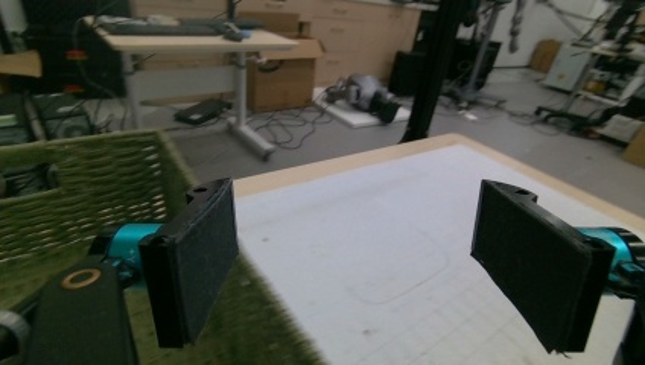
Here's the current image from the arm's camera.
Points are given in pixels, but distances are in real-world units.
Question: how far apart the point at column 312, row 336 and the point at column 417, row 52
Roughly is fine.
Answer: Somewhere around 345 centimetres.

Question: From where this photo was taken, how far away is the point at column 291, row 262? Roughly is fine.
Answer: That's 37 centimetres.

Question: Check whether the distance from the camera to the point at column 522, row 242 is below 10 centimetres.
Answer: Yes

